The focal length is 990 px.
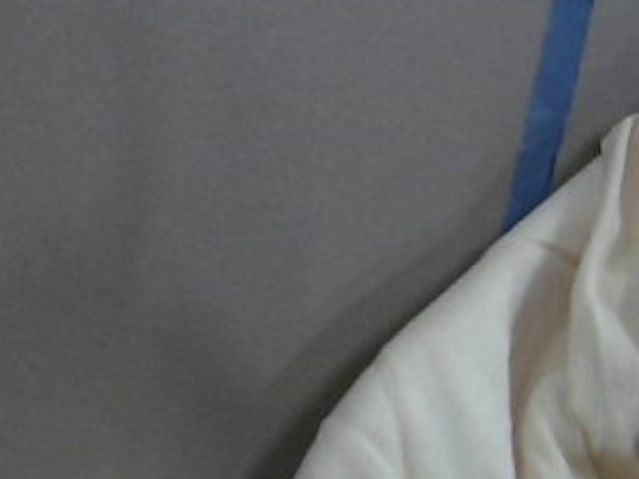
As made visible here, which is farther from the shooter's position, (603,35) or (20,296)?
(603,35)

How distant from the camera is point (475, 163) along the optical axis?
0.194 m

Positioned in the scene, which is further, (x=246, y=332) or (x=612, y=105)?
(x=612, y=105)

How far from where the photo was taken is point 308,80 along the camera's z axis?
177 mm

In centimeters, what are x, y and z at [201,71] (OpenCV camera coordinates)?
(-2.0, -2.9, 16.7)

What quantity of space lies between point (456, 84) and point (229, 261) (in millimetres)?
57

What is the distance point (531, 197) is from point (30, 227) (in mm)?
98

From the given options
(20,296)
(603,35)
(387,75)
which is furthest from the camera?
(603,35)

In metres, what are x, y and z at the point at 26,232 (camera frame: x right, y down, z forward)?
(-0.046, -0.001, 0.153)

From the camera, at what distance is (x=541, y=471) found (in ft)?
0.574

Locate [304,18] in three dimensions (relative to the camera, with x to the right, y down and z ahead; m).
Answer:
(-0.003, -0.039, 0.176)

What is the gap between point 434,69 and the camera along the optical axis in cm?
19.0

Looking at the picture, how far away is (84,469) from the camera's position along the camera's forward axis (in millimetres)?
158

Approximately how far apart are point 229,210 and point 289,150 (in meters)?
0.016

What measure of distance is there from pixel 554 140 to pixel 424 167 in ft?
0.101

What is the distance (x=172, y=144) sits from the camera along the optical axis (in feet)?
0.541

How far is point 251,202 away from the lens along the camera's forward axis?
17.2 cm

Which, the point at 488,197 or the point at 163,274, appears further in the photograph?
the point at 488,197

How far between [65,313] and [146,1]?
0.053 metres

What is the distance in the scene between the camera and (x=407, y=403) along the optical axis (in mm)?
169

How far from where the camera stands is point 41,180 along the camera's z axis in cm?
15.4

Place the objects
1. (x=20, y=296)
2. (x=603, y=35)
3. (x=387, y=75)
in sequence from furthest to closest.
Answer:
1. (x=603, y=35)
2. (x=387, y=75)
3. (x=20, y=296)
